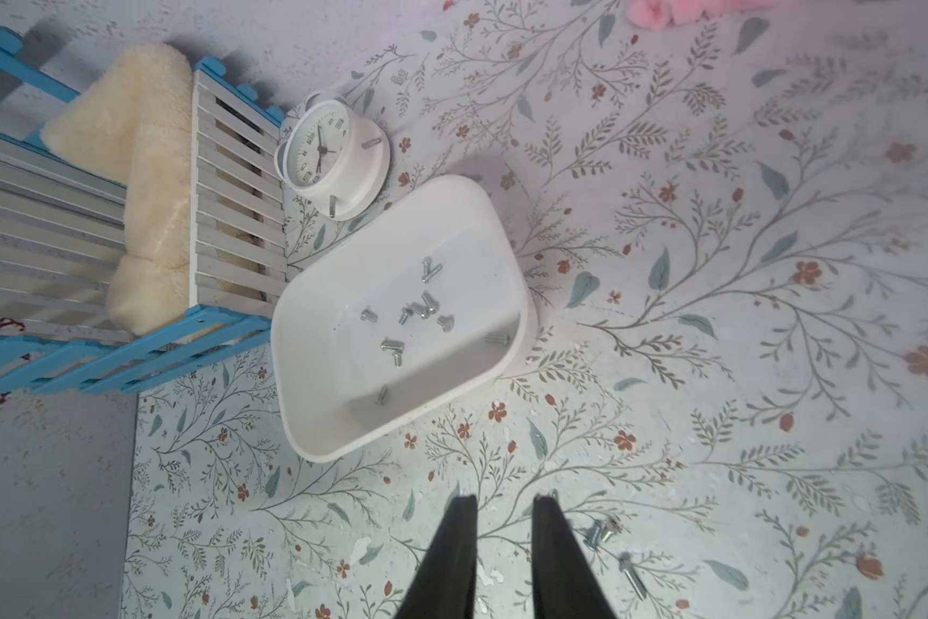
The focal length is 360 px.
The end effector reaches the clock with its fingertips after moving 18.3 cm to the left, 6.1 cm up and 34.8 cm forward.
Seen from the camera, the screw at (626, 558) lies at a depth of 25.7 cm.
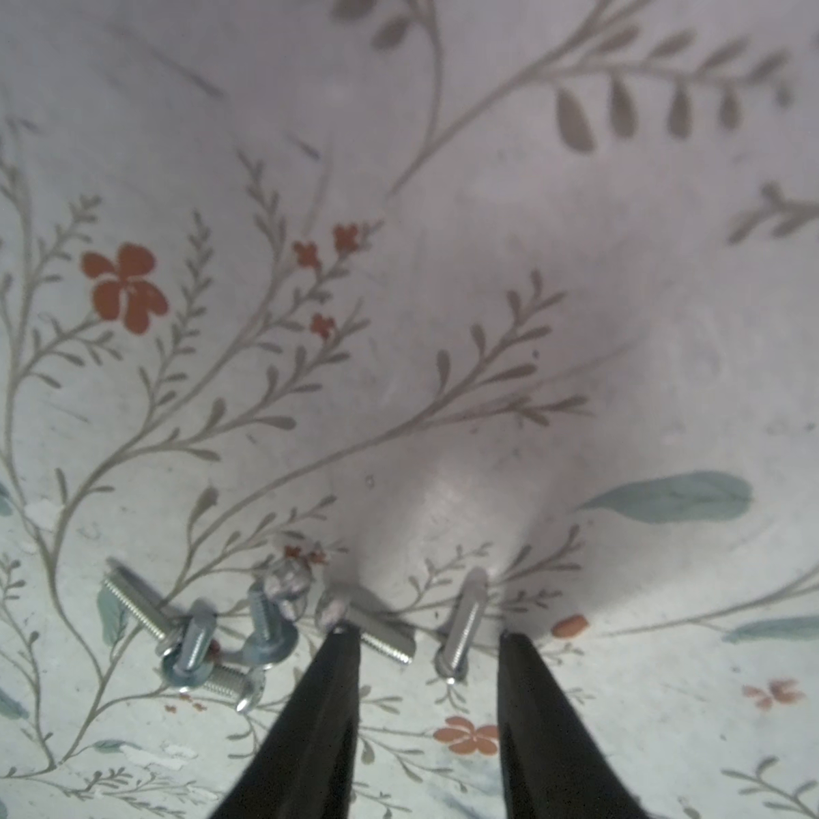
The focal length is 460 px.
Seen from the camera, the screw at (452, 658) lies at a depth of 9.9 cm.
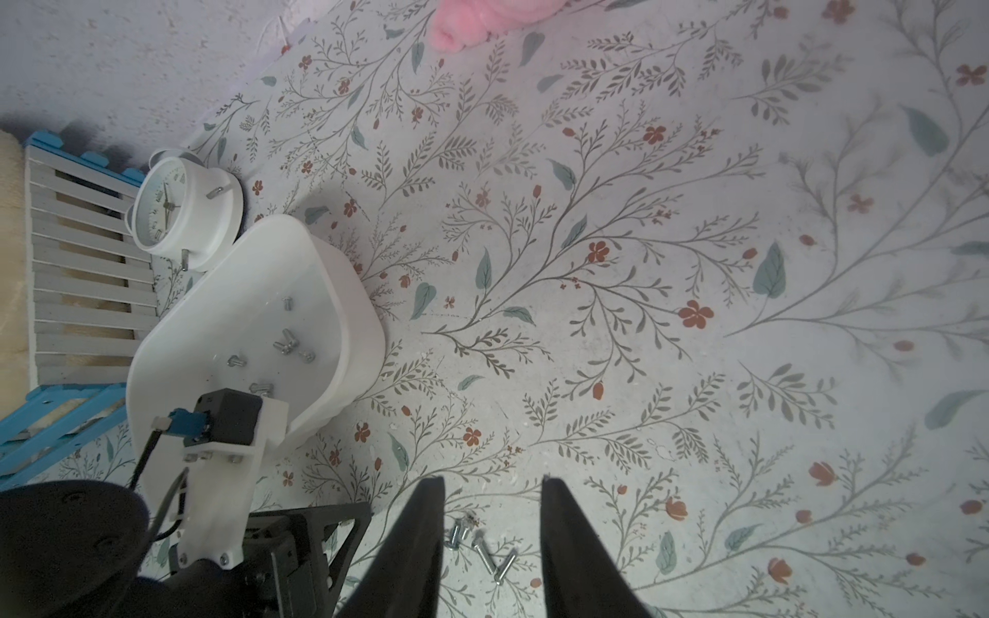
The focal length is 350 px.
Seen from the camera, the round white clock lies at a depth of 35.0 cm.
